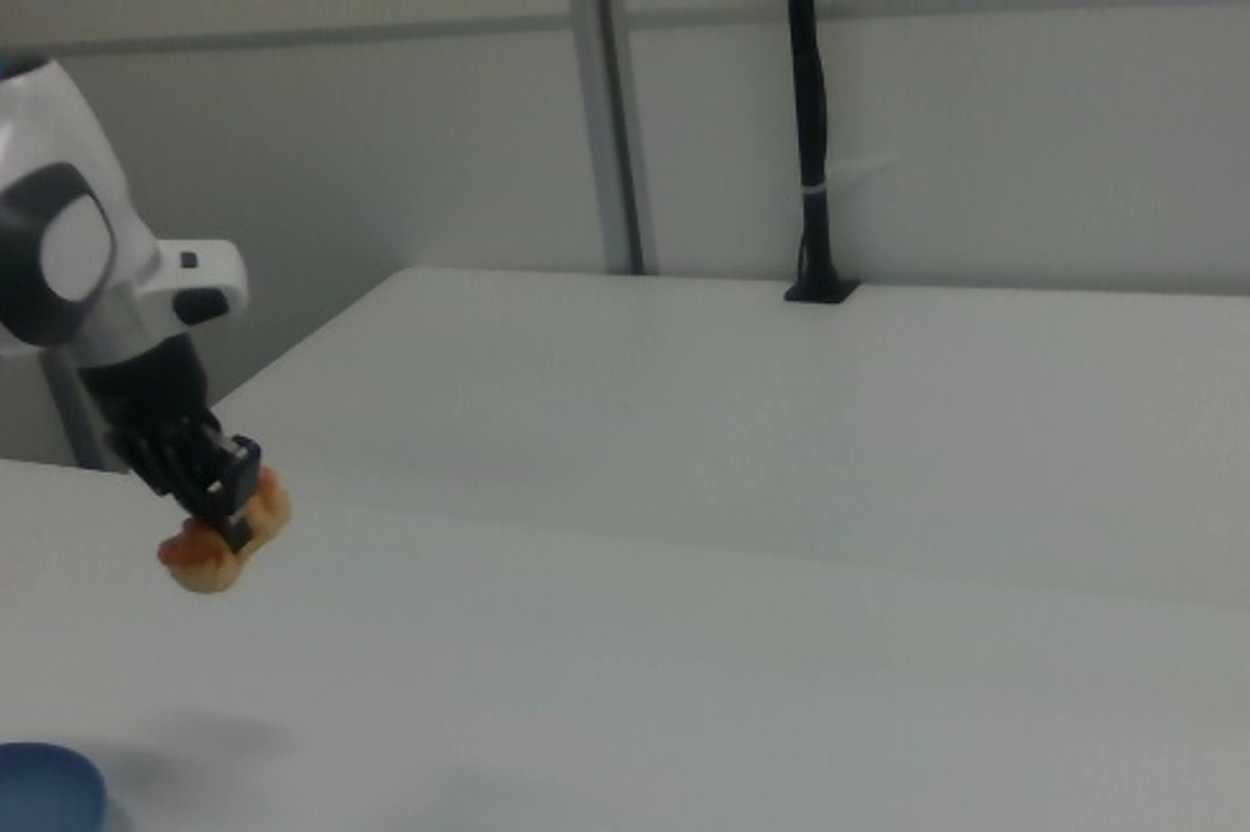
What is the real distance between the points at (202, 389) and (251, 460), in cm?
5.6
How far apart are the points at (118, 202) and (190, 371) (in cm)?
12.3
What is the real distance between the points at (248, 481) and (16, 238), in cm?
26.4
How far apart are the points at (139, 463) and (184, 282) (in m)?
0.177
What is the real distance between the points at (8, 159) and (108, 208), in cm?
7.6
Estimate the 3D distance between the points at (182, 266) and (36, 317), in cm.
14.5
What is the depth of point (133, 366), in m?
0.992
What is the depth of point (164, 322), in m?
0.970
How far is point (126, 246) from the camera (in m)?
0.945
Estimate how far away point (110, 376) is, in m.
0.989
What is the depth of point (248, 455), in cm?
103.8
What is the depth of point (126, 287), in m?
0.949
